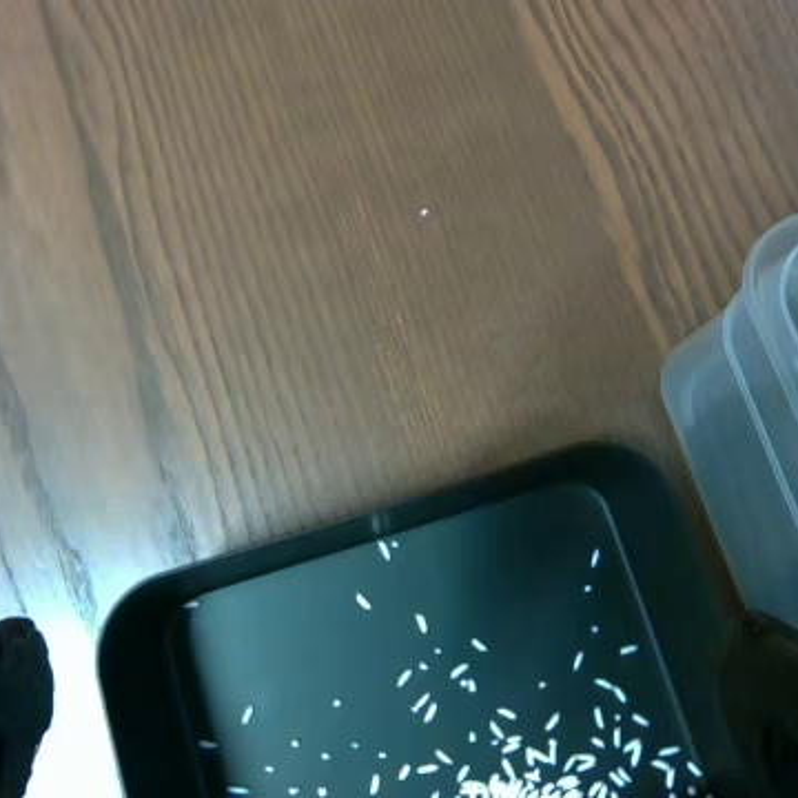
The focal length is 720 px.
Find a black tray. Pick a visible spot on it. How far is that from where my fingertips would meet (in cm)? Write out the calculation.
Where the fingertips would meet: at (370, 656), depth ≈ 9.5 cm
Black tray: at (247, 632), depth ≈ 25.7 cm
Forward = object depth - fingertip depth = 25.7 - 9.5 = 16.2 cm
Right of the fingertips ≈ -4.6 cm
Down from the fingertips ≈ 4.9 cm
Straight-line distance = sqrt(forward^2 + right^2 + down^2) = sqrt(16.2^2 + (-4.6)^2 + 4.9^2) = 17.5 cm
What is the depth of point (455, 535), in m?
0.263
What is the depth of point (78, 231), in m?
0.288
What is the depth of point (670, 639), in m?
0.253
